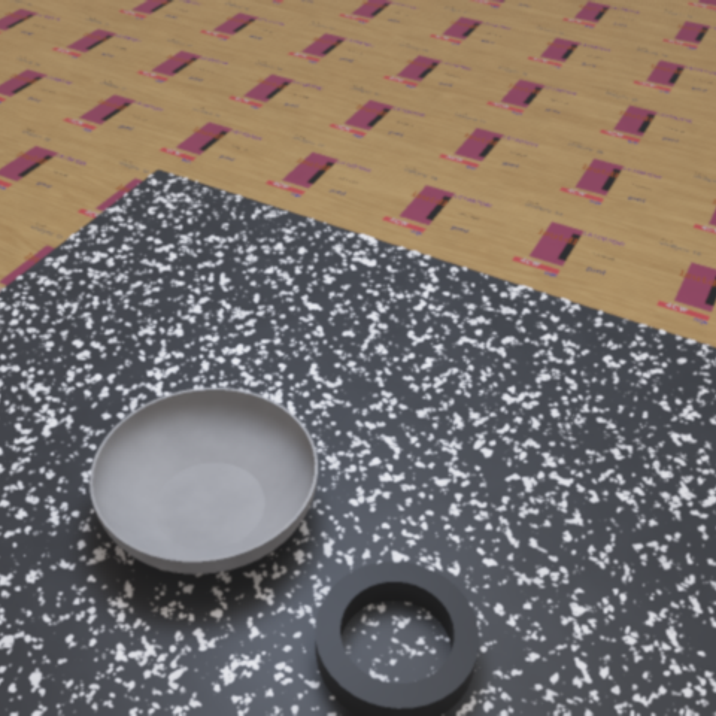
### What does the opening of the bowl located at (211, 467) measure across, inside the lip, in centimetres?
16.4

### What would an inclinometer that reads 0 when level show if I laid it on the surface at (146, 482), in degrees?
26

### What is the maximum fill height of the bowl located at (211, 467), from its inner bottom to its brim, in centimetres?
4.4

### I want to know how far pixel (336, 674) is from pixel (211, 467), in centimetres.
21.7

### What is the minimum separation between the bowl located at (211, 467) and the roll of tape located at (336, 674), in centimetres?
4.8

